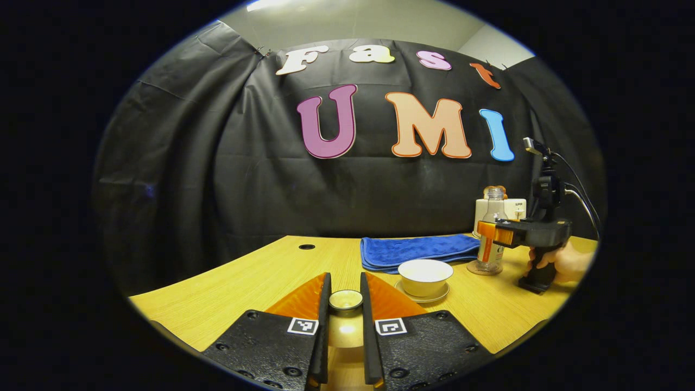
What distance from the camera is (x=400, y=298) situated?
101 millimetres

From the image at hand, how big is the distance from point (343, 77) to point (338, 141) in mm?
374

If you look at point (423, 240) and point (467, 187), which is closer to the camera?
point (423, 240)

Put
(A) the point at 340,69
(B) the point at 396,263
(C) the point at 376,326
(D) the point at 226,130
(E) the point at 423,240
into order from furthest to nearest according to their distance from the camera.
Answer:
(A) the point at 340,69 > (D) the point at 226,130 > (E) the point at 423,240 > (B) the point at 396,263 > (C) the point at 376,326

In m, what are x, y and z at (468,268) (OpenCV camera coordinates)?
(0.263, 0.169, 0.278)

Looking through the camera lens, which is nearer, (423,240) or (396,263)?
(396,263)

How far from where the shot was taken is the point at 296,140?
64.2 cm

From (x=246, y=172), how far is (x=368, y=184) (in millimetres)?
470

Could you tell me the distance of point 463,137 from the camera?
53.5 cm

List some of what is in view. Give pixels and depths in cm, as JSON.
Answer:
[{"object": "coaster", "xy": [473, 268], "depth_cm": 26.8}, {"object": "table", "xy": [260, 271], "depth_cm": 31.3}, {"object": "bottle", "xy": [495, 210], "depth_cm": 25.1}, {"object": "blue towel", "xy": [418, 250], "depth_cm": 38.0}, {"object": "teacup lid", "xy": [346, 300], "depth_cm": 10.5}]

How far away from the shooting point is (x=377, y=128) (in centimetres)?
57.9

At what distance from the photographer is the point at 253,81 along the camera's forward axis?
579 mm

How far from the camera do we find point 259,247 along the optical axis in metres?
0.618

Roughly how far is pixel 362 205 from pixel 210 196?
1.890ft

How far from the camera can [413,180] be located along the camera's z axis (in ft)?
1.919

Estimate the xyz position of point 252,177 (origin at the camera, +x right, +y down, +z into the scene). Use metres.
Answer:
(-0.367, -0.096, 0.608)

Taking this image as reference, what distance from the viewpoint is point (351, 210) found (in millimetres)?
642

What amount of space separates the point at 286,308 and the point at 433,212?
62.5 centimetres
